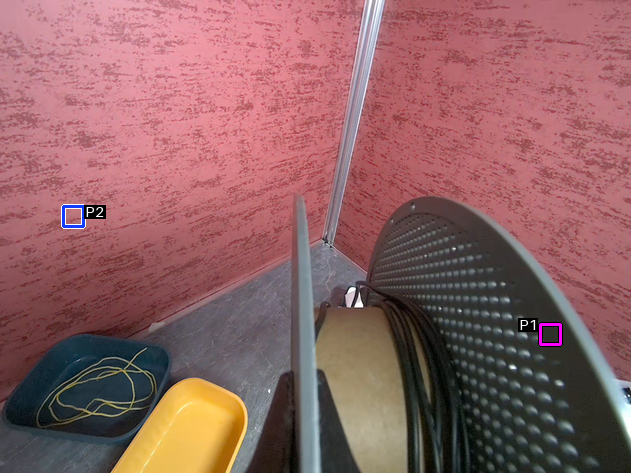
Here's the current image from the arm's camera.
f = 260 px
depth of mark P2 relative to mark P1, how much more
350 mm.

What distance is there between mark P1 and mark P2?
584 mm.

